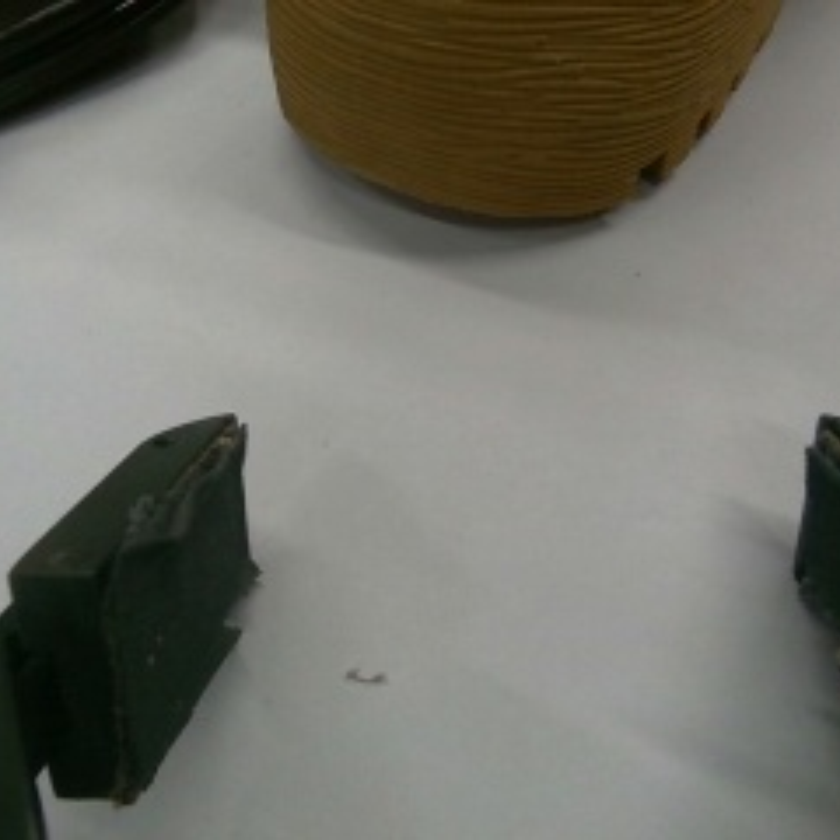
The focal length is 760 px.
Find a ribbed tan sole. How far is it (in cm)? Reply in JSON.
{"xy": [502, 106], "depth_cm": 11.8}
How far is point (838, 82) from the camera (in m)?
0.168
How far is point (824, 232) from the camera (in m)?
0.141
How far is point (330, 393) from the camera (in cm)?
12.1
